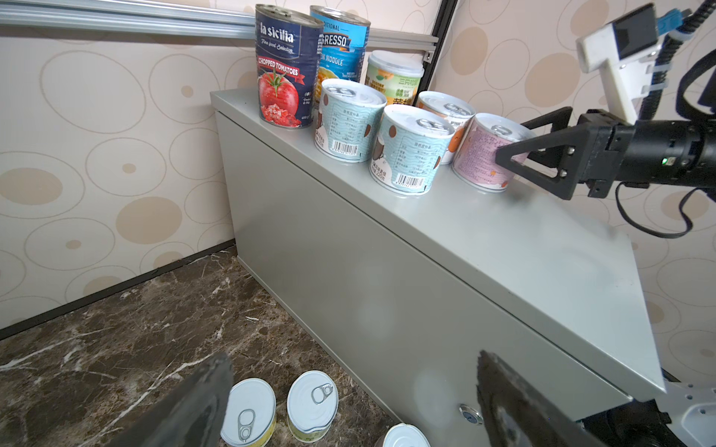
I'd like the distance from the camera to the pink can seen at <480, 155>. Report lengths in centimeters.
29.0

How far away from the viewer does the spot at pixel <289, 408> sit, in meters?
0.358

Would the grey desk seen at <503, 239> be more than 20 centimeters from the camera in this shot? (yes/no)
yes

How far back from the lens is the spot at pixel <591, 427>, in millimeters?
456

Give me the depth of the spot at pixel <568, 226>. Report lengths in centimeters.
28.3

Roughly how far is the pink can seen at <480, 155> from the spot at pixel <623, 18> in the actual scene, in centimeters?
14.3

